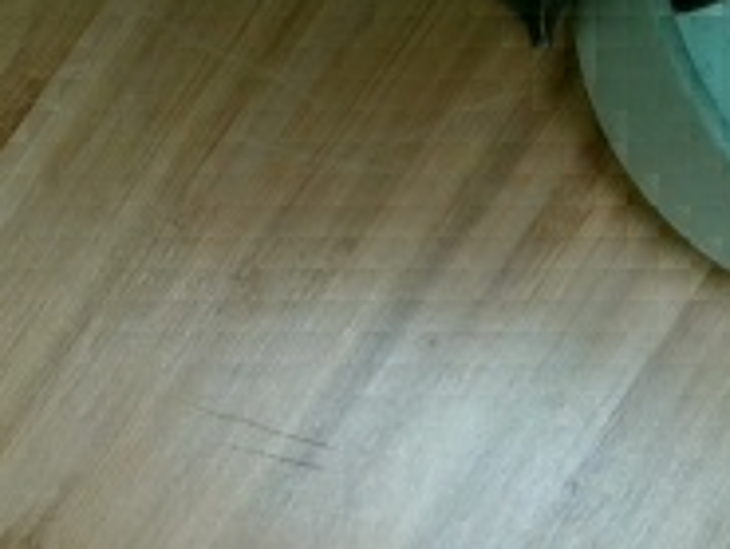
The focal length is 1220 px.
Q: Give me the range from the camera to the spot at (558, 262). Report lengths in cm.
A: 20.6cm
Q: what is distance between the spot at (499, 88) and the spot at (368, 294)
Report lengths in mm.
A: 41mm
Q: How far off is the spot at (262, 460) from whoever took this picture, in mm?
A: 205mm
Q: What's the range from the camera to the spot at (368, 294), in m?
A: 0.206m
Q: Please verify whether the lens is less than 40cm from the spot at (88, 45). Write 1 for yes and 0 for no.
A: 1
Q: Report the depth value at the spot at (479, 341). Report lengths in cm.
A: 20.6cm
